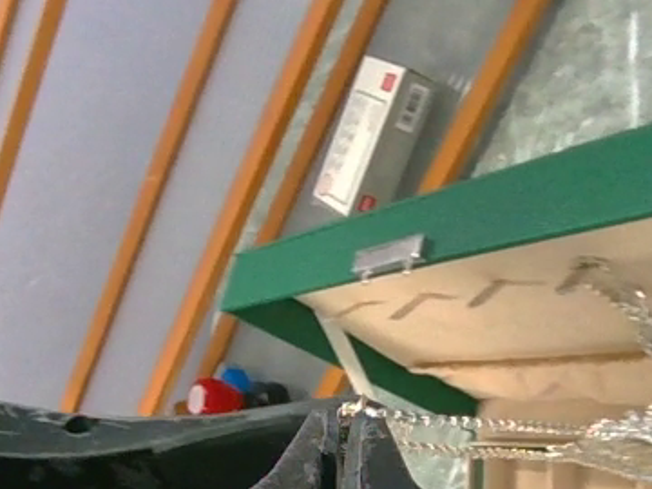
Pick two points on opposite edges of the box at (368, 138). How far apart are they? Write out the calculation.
Physical size ≈ 6.0 cm
Opposite edges: (337, 127), (410, 154)
Size in pixels = √((410 − 337)² + (154 − 127)²) = 78 px
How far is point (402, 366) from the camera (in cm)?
40.7
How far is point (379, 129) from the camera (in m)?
0.553
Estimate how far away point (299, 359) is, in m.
0.654
